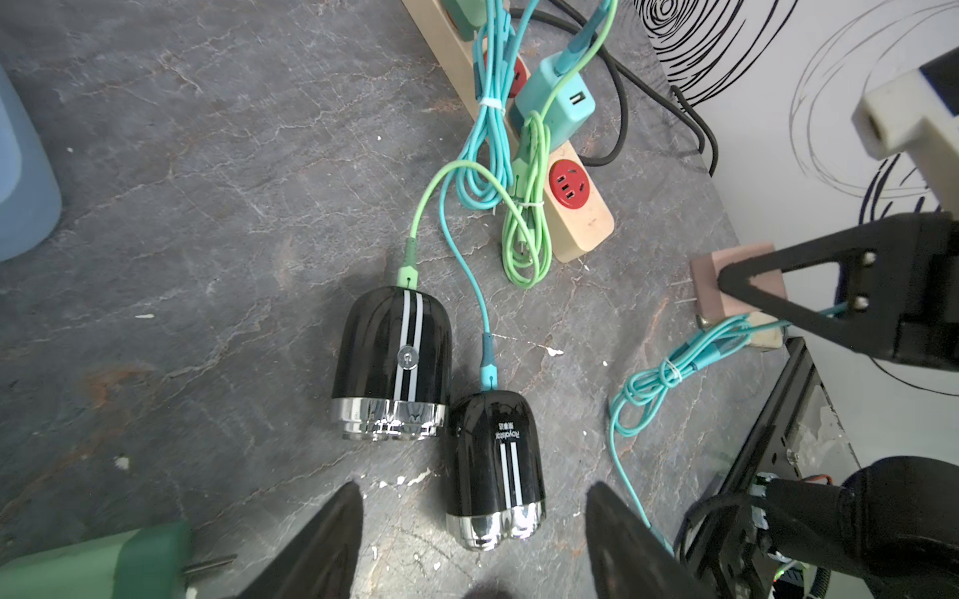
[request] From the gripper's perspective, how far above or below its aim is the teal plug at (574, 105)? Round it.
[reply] Estimate: 0.10 m up.
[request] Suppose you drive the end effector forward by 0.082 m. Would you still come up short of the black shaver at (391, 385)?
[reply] no
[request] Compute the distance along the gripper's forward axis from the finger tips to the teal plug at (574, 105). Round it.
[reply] Close to 0.17 m.
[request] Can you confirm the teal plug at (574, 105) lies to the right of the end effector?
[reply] yes
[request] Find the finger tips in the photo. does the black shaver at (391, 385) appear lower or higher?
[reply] The black shaver at (391, 385) is higher in the photo.
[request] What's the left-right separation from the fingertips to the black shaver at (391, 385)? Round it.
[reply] About 0.04 m to the left, I think.
